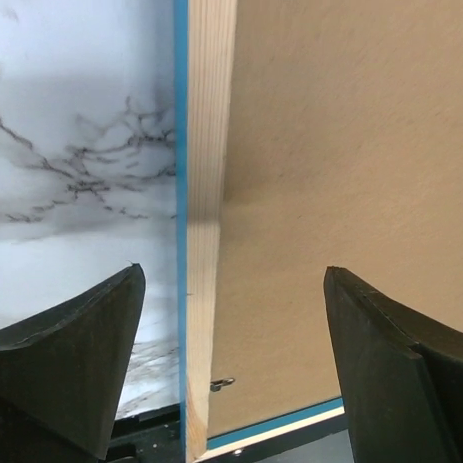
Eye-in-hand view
How far should you strafe to line up with the brown backing sheet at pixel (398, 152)? Reply in plain English.
The off-center distance of the brown backing sheet from the gripper centerline is 78 millimetres to the right.

How far back from the lens is the brown backing sheet? Reply in plain English.
Relative to the camera, the brown backing sheet sits at a depth of 193 millimetres.

